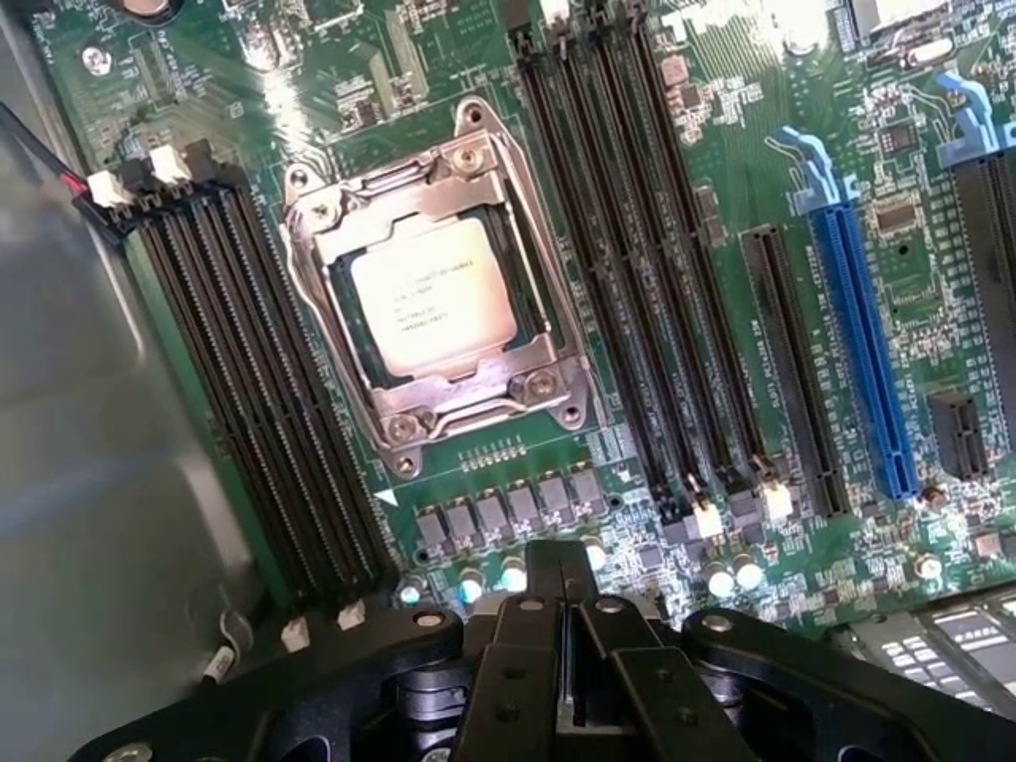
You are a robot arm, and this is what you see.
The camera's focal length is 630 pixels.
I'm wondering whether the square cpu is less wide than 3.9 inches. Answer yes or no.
Yes

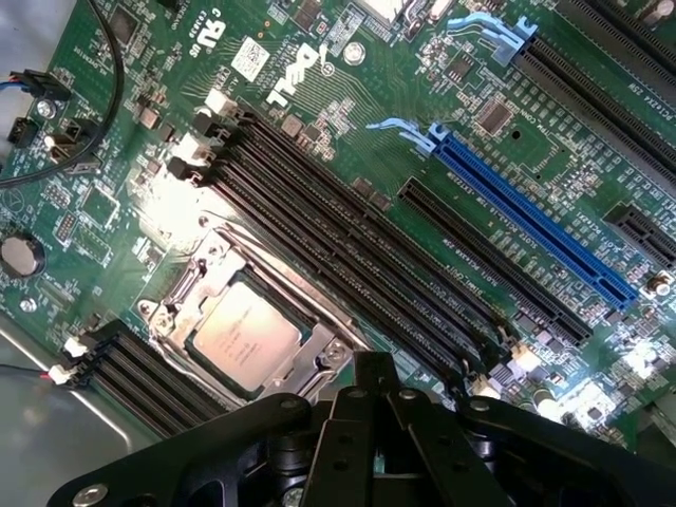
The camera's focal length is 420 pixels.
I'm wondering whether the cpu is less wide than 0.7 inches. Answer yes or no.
No

